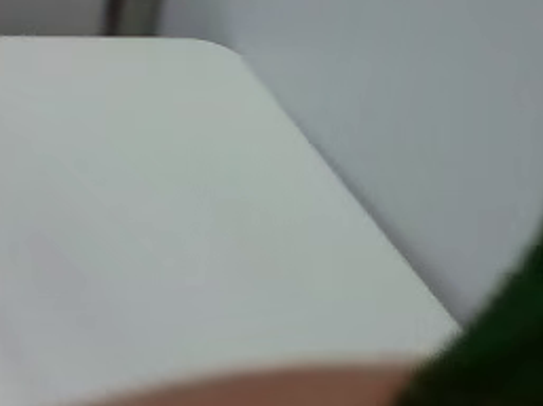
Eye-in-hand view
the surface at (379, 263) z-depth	62.4 cm
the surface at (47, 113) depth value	67.1 cm
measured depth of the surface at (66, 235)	57.6 cm
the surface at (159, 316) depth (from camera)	53.4 cm
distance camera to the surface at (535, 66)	54.5 cm
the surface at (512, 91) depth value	56.3 cm
